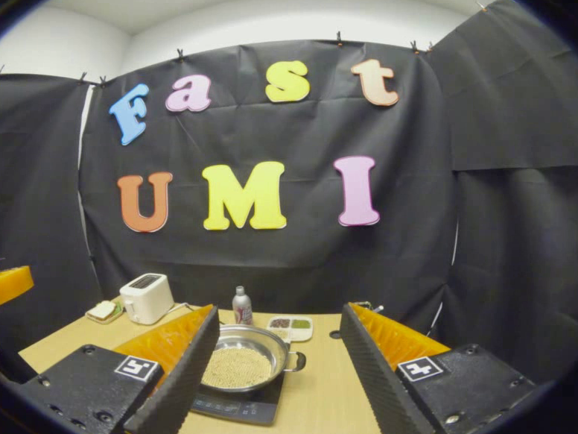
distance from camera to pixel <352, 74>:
89.7 centimetres
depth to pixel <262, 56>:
92.5 centimetres
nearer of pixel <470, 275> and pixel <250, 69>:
Pixel <470, 275>
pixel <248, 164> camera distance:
98.0 centimetres
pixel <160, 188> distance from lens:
99.1 centimetres
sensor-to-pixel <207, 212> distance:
99.1 centimetres
